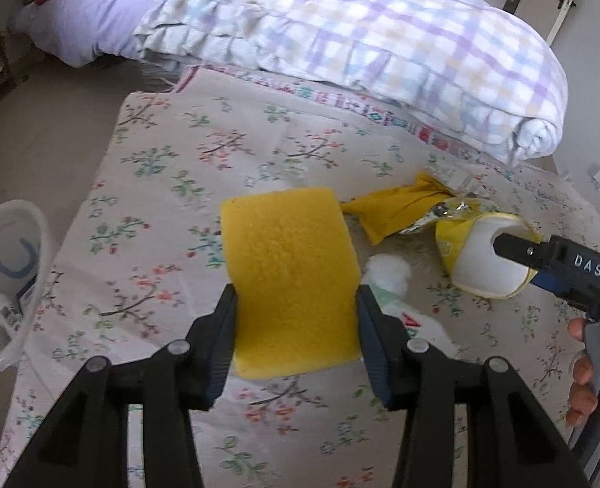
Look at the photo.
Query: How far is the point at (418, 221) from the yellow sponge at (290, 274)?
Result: around 140 millimeters
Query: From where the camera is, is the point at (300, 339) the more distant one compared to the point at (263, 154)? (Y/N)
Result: N
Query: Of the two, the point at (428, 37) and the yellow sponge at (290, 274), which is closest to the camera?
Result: the yellow sponge at (290, 274)
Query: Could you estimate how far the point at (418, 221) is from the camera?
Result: around 213 millimeters
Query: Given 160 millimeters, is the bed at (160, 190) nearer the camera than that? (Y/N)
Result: N
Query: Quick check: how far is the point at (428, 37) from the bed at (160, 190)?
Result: around 328 millimeters
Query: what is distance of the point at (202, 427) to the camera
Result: around 148 millimeters
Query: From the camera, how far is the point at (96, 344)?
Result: around 156 millimeters
